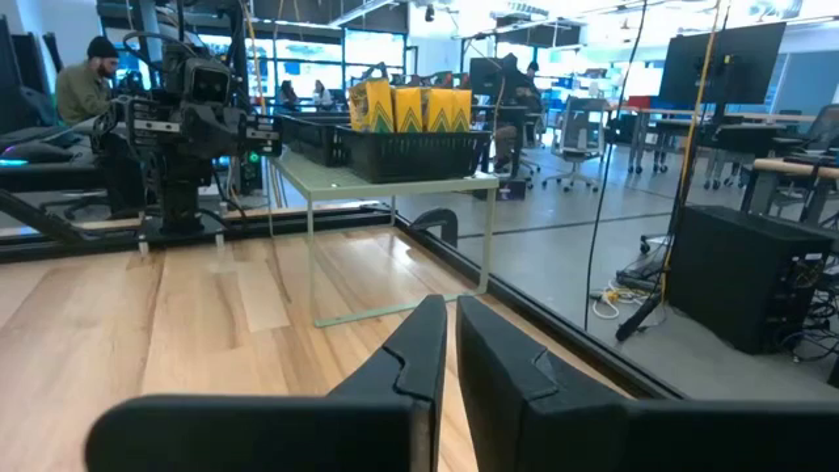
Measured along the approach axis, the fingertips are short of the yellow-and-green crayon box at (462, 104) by 40.4cm.
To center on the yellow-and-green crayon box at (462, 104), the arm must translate right.
